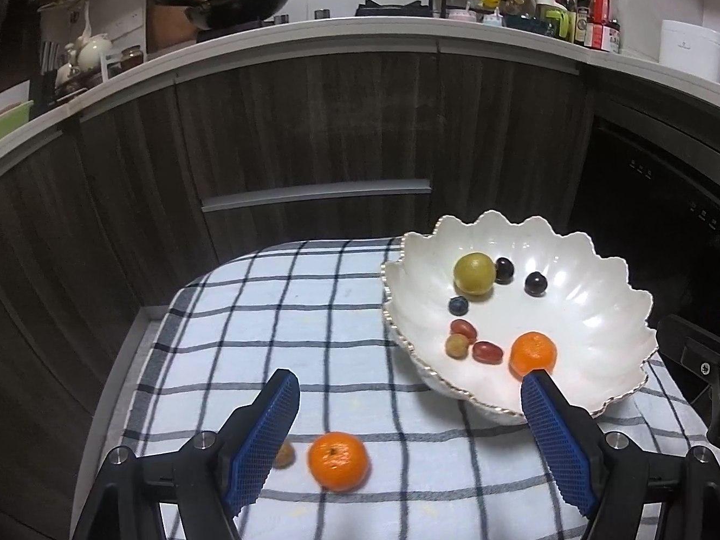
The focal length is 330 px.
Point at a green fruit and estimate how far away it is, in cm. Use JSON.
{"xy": [473, 273], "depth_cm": 35.8}
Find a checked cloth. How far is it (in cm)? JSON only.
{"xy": [305, 327], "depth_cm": 34.5}
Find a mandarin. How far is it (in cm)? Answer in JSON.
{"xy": [532, 352], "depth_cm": 27.8}
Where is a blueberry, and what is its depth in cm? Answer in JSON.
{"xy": [458, 305], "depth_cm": 35.3}
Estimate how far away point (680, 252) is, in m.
0.47
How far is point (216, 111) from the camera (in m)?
0.57
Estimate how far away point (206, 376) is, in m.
0.28
